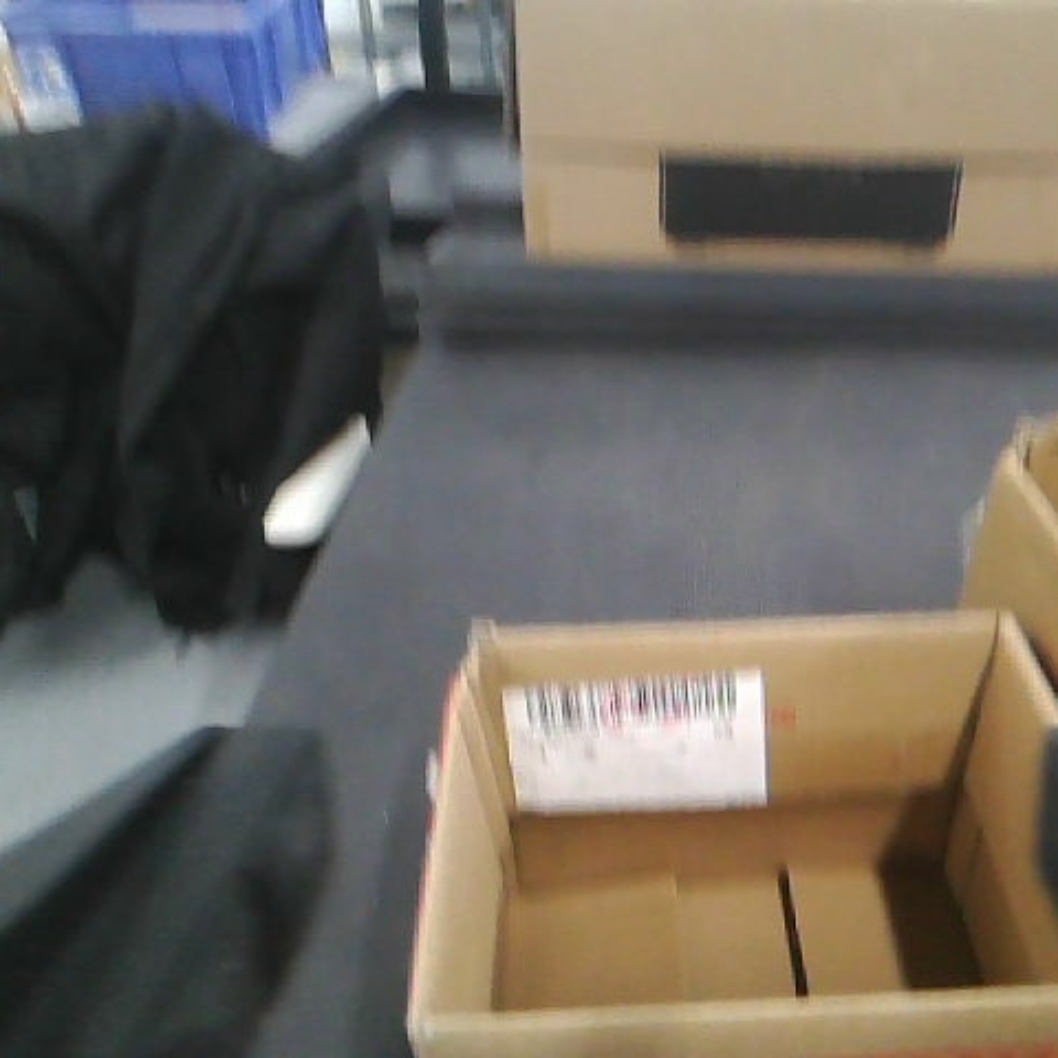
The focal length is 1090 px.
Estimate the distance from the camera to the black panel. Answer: Approximately 34.6 inches.
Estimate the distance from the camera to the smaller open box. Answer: Approximately 19.0 inches.
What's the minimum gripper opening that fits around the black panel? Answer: Approximately 2.3 inches.
